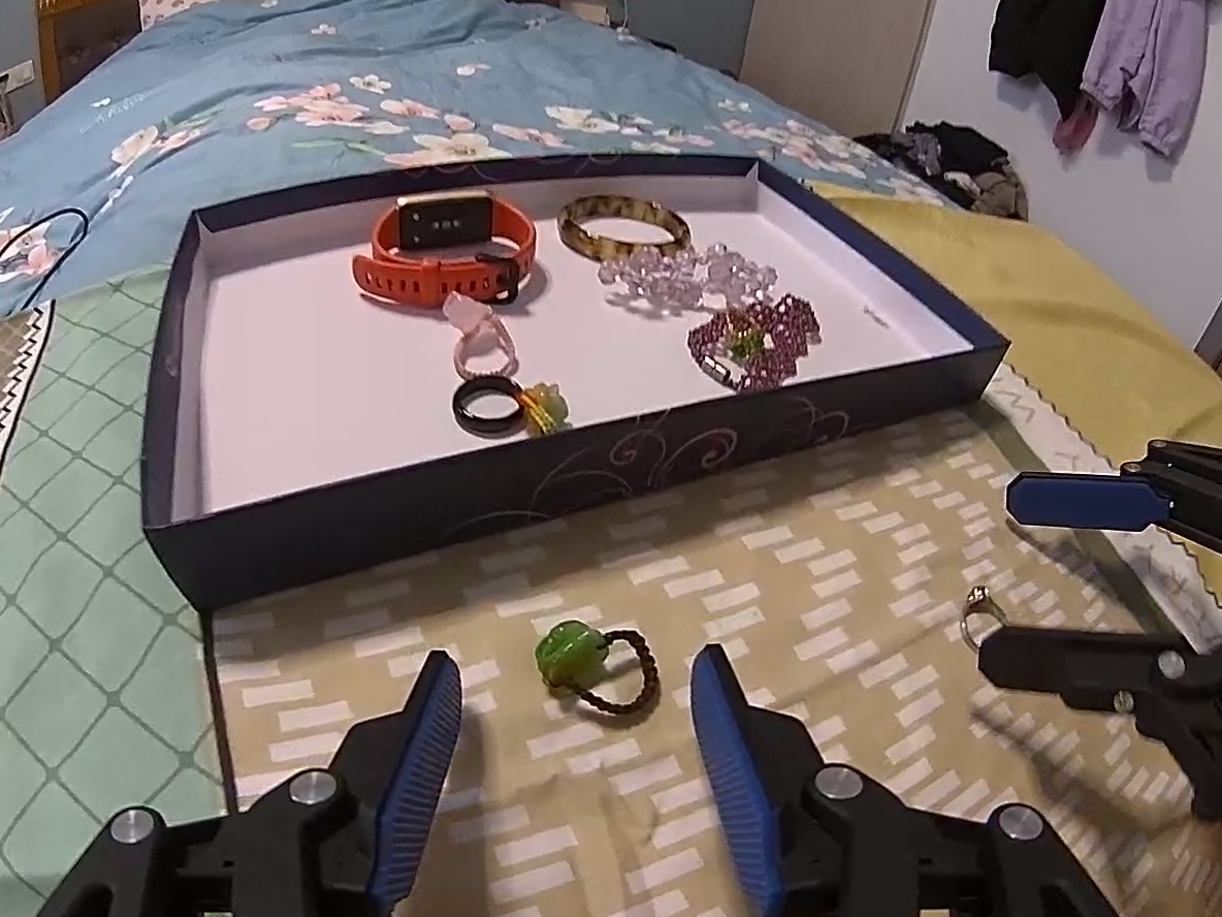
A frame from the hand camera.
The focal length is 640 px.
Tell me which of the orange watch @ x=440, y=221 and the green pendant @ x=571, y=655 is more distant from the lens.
orange watch

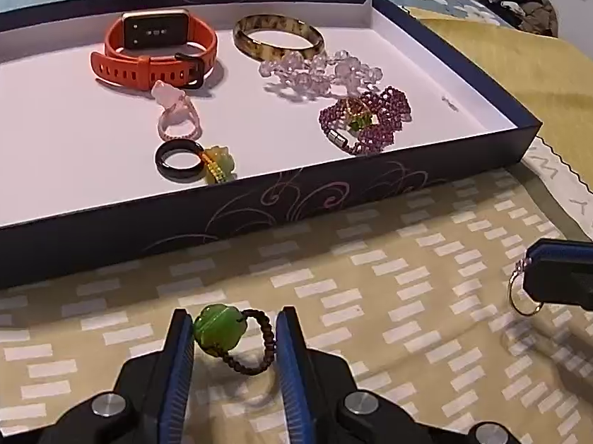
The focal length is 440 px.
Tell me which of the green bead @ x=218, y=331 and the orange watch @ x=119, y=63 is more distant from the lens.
orange watch

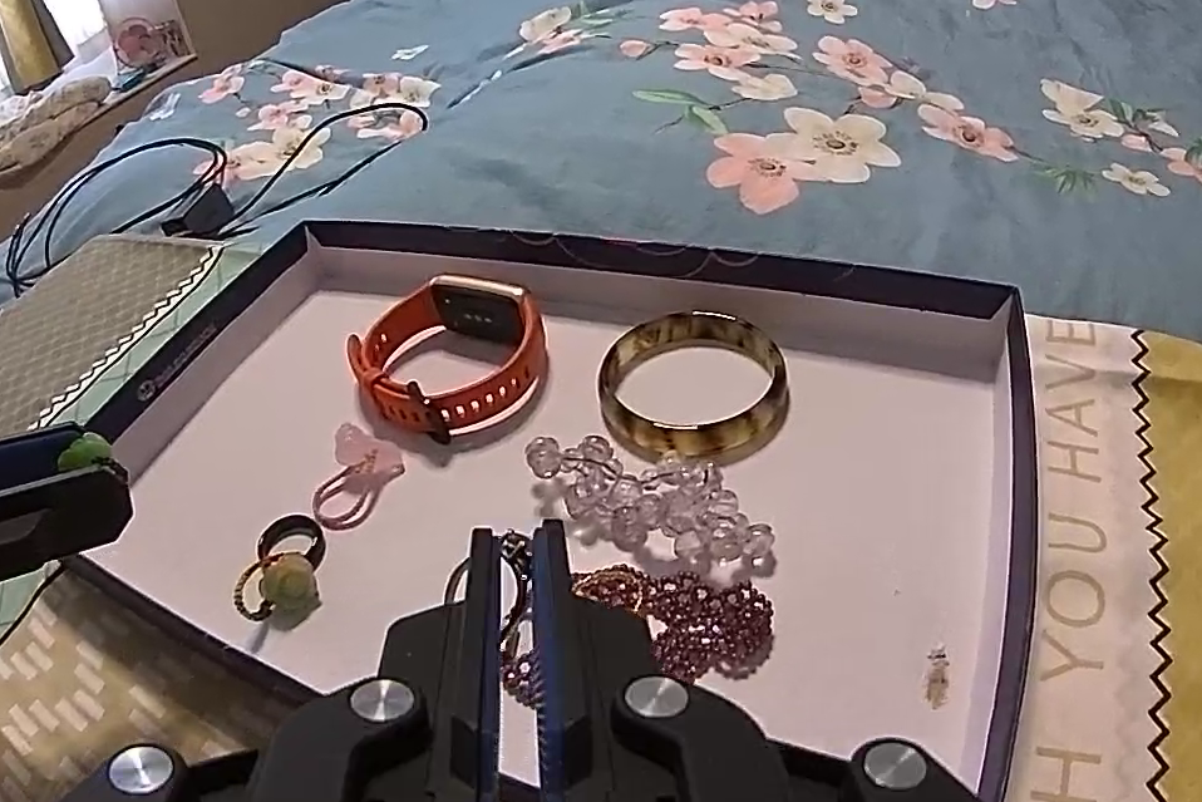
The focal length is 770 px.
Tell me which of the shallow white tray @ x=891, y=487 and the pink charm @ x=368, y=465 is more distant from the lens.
pink charm

